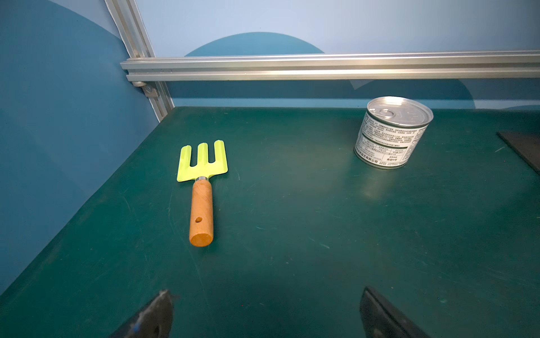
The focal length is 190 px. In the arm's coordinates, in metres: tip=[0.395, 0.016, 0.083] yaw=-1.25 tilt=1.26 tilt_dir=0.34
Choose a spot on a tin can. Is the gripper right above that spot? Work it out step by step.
Tin can: at (391, 132)
Spot straight below the gripper: (270, 323)
Offset right in the picture ≈ 0.146 m
Offset up in the picture ≈ 0.162 m
Picture right, in the arm's axes = (cos(yaw), sin(yaw)) = (cos(-1.25), sin(-1.25)) = (0.315, -0.949)
Picture up, in the arm's axes = (-sin(yaw), cos(yaw)) = (0.949, 0.315)
Move = offset right * picture right + offset up * picture up = 0.146 * (0.315, -0.949) + 0.162 * (0.949, 0.315) = (0.200, -0.088) m
Target = tip + move = (0.395, 0.016) + (0.200, -0.088) = (0.595, -0.072) m
Distance to move = sqrt(0.200^2 + (-0.088)^2) = 0.219 m
Lined up (within 0.02 m)? 0.219 >= 0.02, so no
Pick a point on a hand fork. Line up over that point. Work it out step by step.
Hand fork: at (201, 189)
Spot straight below the gripper: (270, 323)
Offset right in the picture ≈ -0.078 m
Offset up in the picture ≈ 0.117 m
Picture right, in the arm's axes = (cos(yaw), sin(yaw)) = (cos(-1.25), sin(-1.25)) = (0.315, -0.949)
Picture up, in the arm's axes = (-sin(yaw), cos(yaw)) = (0.949, 0.315)
Move = offset right * picture right + offset up * picture up = -0.078 * (0.315, -0.949) + 0.117 * (0.949, 0.315) = (0.086, 0.111) m
Target = tip + move = (0.395, 0.016) + (0.086, 0.111) = (0.481, 0.127) m
Distance to move = sqrt(0.086^2 + 0.111^2) = 0.140 m
Lined up to begin with (within 0.02 m)? 0.140 >= 0.02, so no
